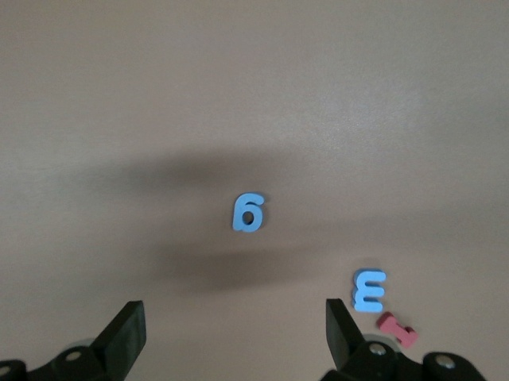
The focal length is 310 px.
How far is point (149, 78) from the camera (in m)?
0.254
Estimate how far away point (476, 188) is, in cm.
25.5
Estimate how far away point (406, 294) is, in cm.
27.1
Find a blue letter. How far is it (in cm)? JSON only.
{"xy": [248, 202], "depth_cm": 25.8}
